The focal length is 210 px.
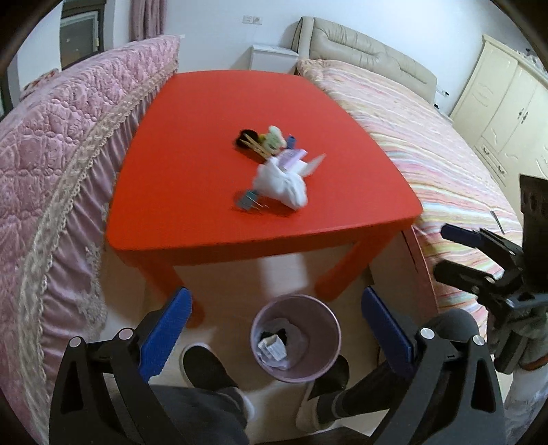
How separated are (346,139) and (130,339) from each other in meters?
0.48

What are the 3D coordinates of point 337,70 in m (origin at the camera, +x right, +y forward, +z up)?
(0.413, 1.076, 1.102)

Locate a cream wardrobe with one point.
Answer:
(507,103)

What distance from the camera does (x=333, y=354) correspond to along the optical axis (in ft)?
1.37

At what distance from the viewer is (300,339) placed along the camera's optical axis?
57.6 cm

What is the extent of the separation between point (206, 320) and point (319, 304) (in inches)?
14.01

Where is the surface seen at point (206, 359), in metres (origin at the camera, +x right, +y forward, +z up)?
(-0.195, 0.484, -0.354)

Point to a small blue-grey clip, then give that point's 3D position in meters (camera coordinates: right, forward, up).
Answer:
(247, 202), at (-0.033, 0.243, 0.034)

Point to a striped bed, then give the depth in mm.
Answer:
(445,164), 672 mm

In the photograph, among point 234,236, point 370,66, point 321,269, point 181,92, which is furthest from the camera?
point 370,66

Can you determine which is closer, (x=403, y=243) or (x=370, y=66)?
(x=403, y=243)

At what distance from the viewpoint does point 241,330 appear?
1.948 ft

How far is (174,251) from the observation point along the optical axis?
214 mm

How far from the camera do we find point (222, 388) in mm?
410

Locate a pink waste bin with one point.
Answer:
(329,318)

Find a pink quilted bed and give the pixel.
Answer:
(51,154)

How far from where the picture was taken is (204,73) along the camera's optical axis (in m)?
0.56

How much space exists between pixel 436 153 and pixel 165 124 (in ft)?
3.40

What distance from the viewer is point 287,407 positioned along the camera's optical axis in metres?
0.48

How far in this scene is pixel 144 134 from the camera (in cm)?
31.0

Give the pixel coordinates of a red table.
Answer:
[206, 103]

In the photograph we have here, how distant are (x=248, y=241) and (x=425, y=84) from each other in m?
2.53

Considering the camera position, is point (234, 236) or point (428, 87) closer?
point (234, 236)
